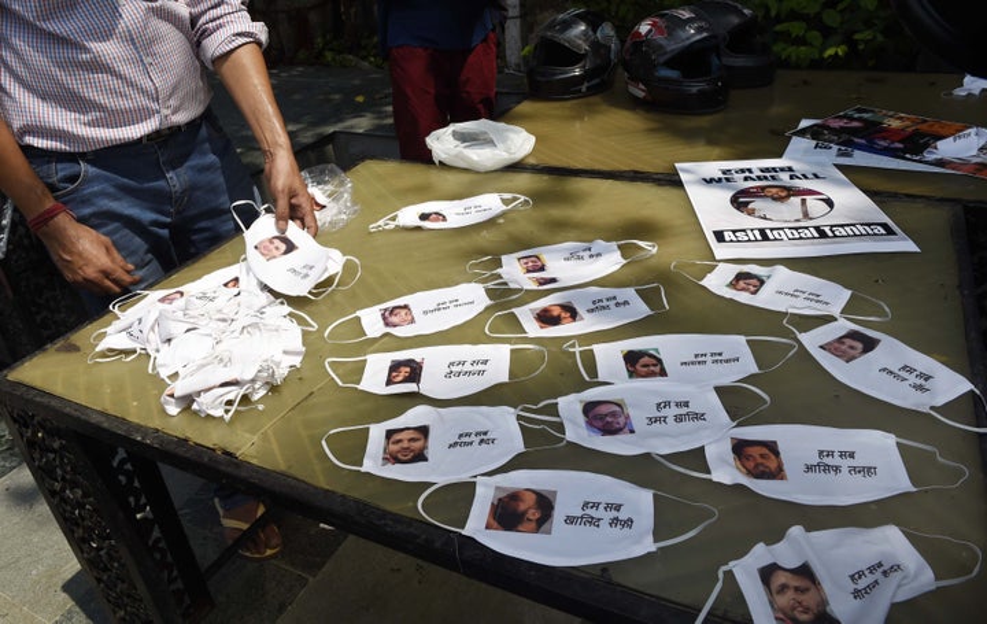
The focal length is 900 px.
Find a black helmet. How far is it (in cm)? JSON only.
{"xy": [675, 62], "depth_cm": 219.1}
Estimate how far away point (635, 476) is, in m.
1.03
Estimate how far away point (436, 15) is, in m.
2.21
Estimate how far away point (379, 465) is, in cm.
108.2
